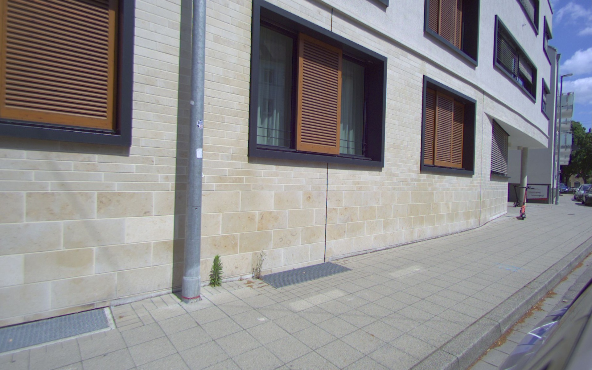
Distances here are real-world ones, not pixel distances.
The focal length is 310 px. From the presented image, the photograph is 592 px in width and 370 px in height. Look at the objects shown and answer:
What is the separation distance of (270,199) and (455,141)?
20.6 ft

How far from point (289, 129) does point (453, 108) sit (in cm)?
534

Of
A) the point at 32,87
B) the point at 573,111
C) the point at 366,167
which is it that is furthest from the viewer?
the point at 573,111

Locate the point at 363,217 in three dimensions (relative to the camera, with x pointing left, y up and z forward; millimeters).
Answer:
(-1328, -634, 5639)

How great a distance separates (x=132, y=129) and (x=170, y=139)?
1.29 feet

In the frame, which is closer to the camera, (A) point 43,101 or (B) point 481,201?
(A) point 43,101

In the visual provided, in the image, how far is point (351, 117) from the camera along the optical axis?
638 cm

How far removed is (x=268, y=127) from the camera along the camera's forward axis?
5.10 meters

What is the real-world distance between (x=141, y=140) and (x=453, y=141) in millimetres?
7759

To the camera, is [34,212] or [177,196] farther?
[177,196]

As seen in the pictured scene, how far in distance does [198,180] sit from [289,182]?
138 cm

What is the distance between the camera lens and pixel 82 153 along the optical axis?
2997 millimetres

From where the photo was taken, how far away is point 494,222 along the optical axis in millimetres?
9888

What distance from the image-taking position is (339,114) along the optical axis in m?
5.41

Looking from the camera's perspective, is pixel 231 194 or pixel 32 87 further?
pixel 231 194

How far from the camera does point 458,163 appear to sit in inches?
341

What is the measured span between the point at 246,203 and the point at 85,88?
2.16 metres

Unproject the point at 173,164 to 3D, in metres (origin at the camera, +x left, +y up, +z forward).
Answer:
(1.36, 0.19, 3.53)

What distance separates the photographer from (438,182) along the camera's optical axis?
7388 millimetres

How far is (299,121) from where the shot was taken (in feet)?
15.9

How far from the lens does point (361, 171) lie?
5576 millimetres

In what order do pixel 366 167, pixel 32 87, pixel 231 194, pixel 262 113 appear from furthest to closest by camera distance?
1. pixel 366 167
2. pixel 262 113
3. pixel 231 194
4. pixel 32 87

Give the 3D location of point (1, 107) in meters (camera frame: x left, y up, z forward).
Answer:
(2.63, 0.65, 2.77)
